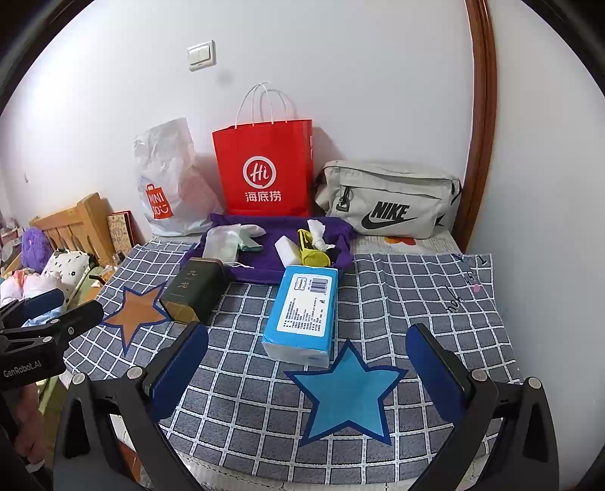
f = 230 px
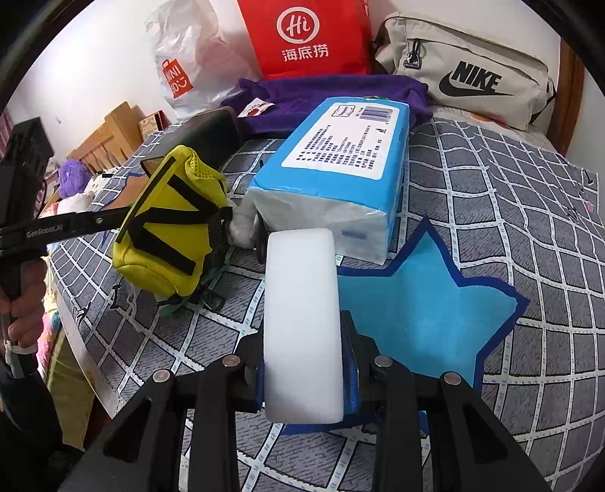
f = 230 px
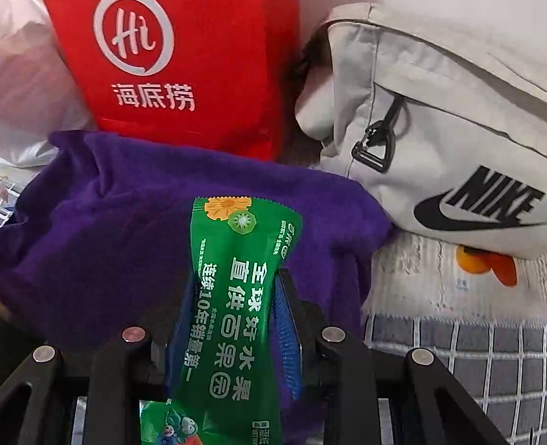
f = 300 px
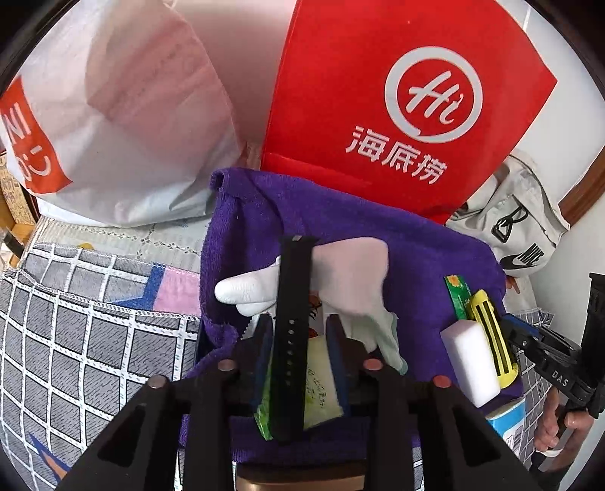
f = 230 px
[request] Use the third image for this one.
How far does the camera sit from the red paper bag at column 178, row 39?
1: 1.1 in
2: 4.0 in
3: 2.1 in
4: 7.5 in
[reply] 4
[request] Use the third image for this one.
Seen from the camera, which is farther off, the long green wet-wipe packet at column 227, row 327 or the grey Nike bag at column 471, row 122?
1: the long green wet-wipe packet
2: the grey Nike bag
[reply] 2
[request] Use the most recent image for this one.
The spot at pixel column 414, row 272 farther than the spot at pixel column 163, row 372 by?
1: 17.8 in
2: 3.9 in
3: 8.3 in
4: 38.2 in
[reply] 2
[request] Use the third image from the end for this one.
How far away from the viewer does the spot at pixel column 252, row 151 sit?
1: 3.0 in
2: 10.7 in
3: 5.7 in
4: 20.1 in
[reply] 2
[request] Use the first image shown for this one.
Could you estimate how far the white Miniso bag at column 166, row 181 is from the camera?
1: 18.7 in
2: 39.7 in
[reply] 1
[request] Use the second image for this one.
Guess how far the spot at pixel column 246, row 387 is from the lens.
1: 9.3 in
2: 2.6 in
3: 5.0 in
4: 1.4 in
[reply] 2
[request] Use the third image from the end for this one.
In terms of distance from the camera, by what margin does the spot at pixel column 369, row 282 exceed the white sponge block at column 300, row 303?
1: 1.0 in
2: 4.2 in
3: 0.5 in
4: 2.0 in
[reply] 4
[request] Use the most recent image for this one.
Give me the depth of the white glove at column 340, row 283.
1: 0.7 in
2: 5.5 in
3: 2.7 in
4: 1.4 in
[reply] 2
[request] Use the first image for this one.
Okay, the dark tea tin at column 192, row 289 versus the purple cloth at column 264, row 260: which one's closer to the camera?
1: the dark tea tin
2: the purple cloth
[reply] 1
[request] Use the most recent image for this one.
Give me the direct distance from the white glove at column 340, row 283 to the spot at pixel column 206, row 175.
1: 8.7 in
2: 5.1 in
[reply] 2
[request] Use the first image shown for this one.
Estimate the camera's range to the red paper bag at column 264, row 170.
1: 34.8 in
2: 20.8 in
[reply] 2
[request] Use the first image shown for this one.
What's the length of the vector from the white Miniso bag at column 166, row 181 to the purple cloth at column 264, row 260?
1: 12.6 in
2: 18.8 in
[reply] 1
